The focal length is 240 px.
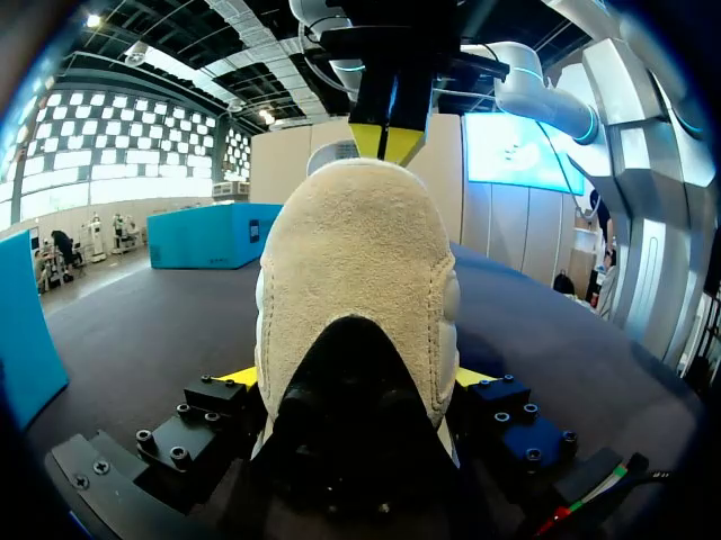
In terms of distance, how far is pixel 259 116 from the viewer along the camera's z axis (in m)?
5.721

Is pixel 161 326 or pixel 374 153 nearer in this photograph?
pixel 374 153

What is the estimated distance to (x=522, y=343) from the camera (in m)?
0.193

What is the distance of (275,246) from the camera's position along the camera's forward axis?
0.260 ft

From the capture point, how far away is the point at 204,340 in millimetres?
196

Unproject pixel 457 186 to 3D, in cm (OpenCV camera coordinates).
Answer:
(93.6, -84.5, 200.4)

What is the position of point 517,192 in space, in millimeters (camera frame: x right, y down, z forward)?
(1656, -862, 1977)

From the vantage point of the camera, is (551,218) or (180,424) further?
(551,218)

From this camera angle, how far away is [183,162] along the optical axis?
4.740 metres

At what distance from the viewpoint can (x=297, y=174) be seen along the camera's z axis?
2.414m

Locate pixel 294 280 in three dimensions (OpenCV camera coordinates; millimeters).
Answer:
(-21, 2, 77)

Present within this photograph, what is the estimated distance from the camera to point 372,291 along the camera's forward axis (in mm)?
75

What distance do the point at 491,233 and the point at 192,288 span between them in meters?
2.407

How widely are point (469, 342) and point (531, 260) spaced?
2669 millimetres

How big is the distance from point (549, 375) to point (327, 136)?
2650 mm

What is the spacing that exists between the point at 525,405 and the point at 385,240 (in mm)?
83

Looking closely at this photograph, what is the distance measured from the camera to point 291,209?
80 millimetres

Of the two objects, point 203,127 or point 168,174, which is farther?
point 203,127

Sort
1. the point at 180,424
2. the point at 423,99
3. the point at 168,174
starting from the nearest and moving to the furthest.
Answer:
the point at 180,424
the point at 423,99
the point at 168,174

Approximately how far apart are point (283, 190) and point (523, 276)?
2581 mm

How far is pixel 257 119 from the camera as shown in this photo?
19.306 feet

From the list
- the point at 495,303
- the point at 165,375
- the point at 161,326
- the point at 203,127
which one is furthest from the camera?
the point at 203,127
